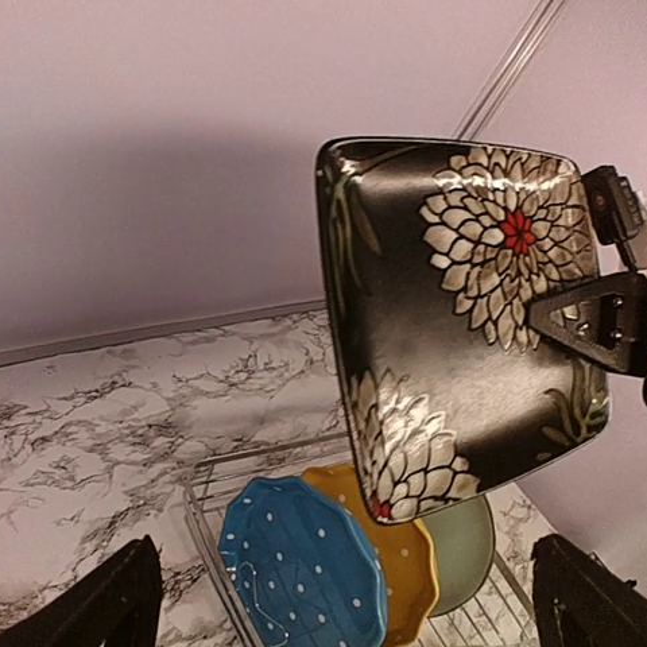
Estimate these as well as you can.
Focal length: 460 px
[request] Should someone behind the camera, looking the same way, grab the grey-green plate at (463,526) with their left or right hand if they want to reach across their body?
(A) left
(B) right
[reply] A
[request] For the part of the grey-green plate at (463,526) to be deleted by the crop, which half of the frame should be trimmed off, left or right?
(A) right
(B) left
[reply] A
